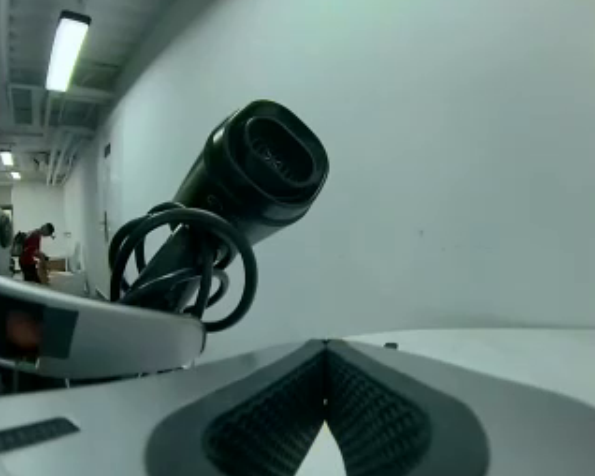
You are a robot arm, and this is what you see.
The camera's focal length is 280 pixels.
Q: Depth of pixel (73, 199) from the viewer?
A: 4.684 m
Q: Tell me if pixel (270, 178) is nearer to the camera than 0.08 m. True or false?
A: False
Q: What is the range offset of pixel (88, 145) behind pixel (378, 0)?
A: 2.949 m
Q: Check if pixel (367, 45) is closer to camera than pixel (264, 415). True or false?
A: False
